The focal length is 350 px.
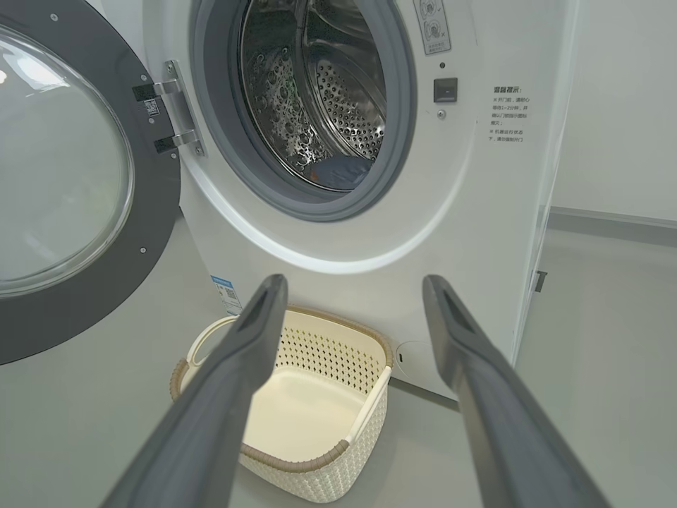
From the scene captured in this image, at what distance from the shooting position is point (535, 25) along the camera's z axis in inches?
10.44

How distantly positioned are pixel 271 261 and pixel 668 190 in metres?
0.882

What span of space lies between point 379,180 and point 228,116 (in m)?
0.252

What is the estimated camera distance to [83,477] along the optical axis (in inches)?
19.32

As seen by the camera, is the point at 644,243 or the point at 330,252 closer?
the point at 330,252

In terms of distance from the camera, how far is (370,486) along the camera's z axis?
0.437 metres

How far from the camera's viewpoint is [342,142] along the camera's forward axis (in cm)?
72.4

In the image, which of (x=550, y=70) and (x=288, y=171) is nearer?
(x=550, y=70)

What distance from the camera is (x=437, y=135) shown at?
1.151 ft

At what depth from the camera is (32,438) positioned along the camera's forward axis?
0.561m

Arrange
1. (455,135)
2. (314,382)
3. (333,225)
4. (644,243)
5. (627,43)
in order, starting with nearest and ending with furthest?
1. (455,135)
2. (333,225)
3. (314,382)
4. (627,43)
5. (644,243)

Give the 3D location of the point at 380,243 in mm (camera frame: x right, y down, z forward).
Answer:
(53, -13, 445)

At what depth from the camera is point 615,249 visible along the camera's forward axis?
2.760 feet

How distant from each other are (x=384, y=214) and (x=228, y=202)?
269 mm

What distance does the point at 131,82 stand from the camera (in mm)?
439

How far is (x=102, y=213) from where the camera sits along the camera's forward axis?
1.400ft

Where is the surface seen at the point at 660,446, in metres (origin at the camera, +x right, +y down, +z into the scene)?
(0.433, 0.258, 0.426)

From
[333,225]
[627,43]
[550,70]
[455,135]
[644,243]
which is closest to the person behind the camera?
[550,70]

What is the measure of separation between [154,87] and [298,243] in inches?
11.00

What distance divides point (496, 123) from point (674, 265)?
77.7 centimetres

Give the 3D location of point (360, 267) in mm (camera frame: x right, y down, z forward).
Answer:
(28, 19, 464)

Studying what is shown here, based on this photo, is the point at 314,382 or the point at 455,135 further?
the point at 314,382

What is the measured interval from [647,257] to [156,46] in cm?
105.6
